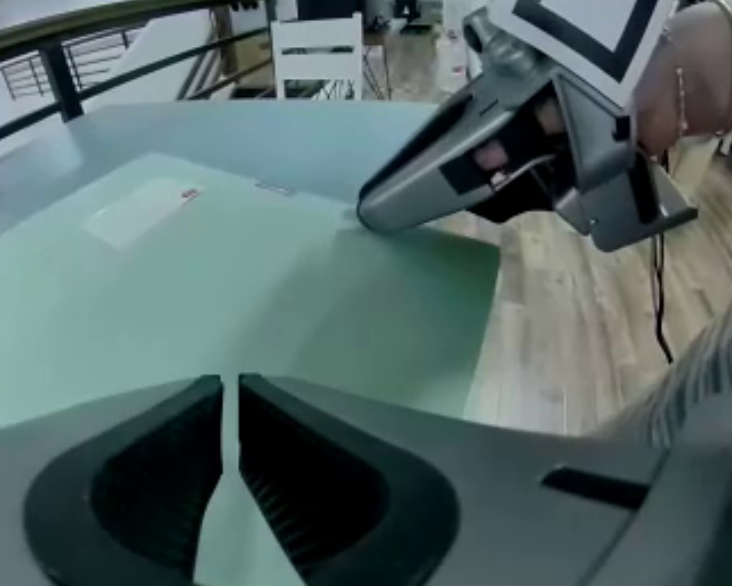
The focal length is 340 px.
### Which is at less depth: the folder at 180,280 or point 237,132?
The folder at 180,280 is nearer.

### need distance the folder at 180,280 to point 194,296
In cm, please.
~1.4 cm

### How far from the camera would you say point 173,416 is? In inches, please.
Close to 3.0 in.

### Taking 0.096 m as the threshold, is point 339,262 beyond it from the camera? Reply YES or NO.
YES.

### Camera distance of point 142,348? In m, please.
Around 0.140 m.

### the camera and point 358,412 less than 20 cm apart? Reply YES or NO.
YES.

